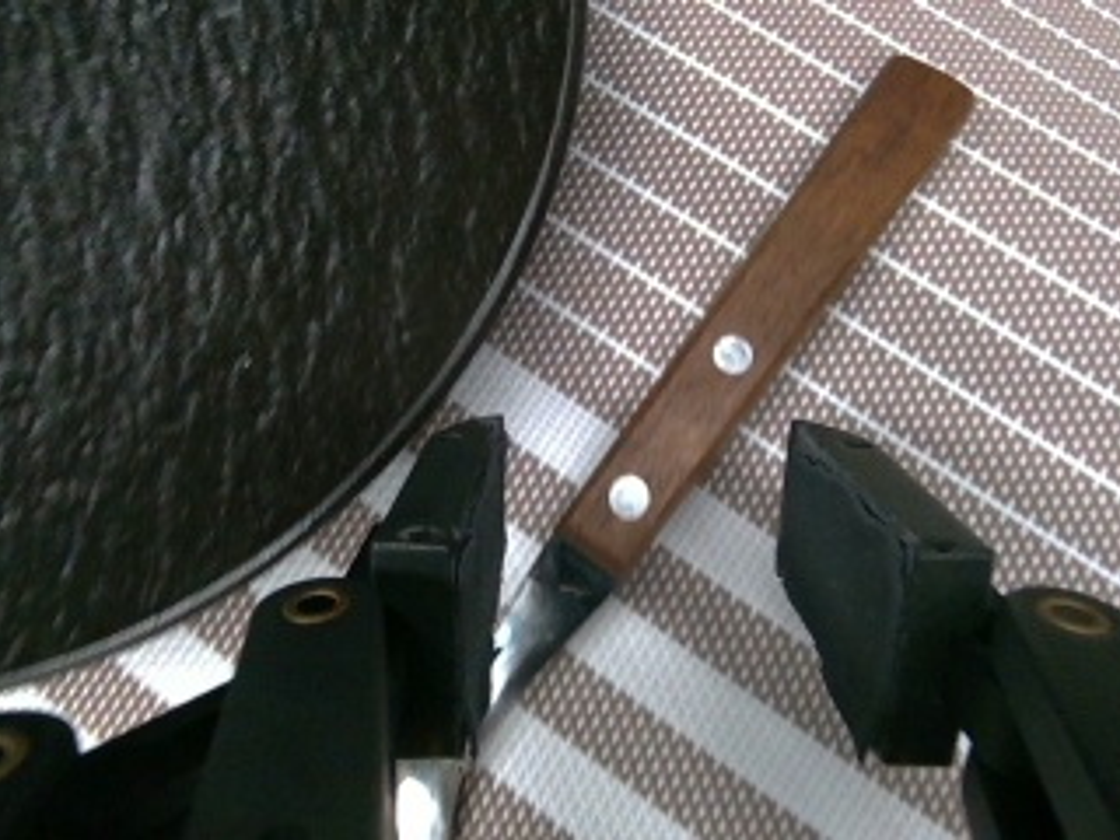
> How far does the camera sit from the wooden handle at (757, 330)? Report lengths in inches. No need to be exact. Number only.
5
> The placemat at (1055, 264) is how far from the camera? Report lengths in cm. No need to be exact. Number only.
13
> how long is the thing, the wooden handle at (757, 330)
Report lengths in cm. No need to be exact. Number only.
10
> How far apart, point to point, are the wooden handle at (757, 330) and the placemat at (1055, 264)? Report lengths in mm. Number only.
55
